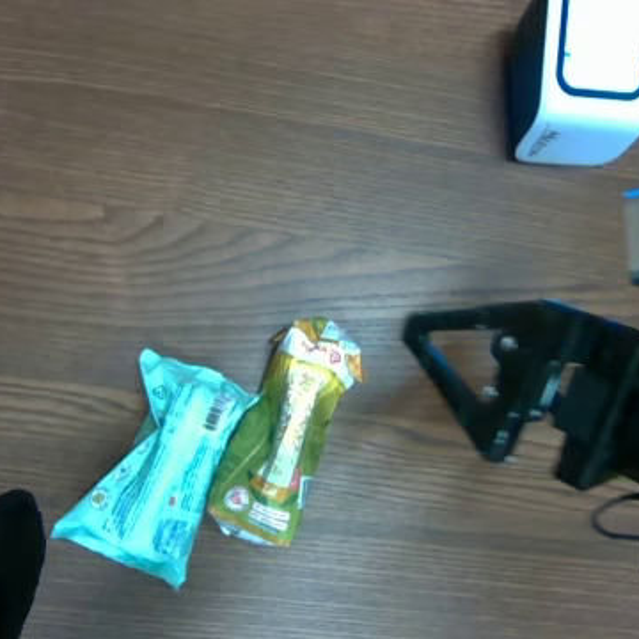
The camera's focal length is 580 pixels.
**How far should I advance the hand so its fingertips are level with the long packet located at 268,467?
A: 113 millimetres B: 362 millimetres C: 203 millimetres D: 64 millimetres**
C

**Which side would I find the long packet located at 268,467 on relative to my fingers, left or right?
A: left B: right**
A

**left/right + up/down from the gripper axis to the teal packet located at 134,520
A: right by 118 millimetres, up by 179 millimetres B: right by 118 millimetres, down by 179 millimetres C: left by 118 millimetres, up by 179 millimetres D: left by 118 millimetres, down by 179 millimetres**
D

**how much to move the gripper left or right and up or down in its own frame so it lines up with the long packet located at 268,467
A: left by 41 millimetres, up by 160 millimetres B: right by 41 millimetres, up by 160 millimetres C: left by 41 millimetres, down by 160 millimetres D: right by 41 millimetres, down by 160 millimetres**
C

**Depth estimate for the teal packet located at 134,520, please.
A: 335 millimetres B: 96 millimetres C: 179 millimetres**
A

